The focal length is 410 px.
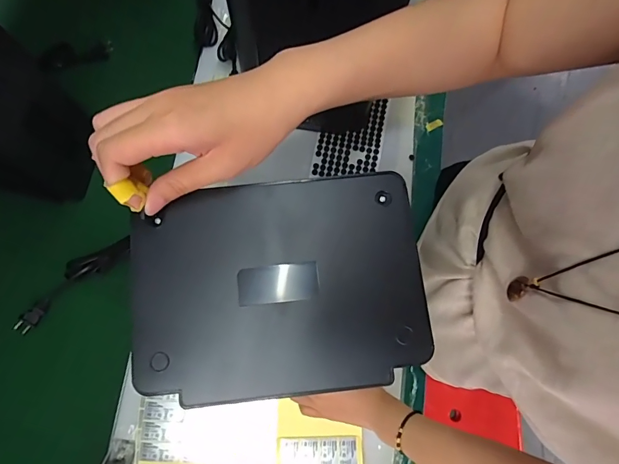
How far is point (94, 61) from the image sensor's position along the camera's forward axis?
2.272 feet

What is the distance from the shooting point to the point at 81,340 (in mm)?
598

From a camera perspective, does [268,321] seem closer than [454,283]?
Yes

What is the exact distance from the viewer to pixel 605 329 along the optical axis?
0.231m

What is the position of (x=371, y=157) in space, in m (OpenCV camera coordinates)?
(0.101, -0.123, 0.673)

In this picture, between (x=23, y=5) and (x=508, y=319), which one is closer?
(x=508, y=319)

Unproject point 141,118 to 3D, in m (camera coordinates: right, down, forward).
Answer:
(-0.099, -0.067, 0.241)

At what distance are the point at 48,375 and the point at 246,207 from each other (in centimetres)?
50.4

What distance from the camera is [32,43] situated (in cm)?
80.3

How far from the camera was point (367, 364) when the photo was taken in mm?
262

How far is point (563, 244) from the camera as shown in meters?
0.271

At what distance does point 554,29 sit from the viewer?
0.293m

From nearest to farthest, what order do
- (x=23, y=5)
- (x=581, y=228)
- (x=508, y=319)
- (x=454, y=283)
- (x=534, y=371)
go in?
(x=581, y=228) → (x=534, y=371) → (x=508, y=319) → (x=454, y=283) → (x=23, y=5)

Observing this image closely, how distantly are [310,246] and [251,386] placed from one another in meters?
0.096

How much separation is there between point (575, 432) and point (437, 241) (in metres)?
0.258

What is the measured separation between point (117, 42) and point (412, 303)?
85.0 centimetres

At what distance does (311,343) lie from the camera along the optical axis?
10.45 inches

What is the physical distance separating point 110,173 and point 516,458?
0.425 m

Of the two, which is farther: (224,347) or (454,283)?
(454,283)

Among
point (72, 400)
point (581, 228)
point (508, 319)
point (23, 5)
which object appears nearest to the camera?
point (581, 228)

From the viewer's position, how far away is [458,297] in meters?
0.439

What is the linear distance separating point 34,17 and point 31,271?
51.3 centimetres

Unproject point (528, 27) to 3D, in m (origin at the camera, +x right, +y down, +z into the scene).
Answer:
(0.166, -0.155, 0.311)
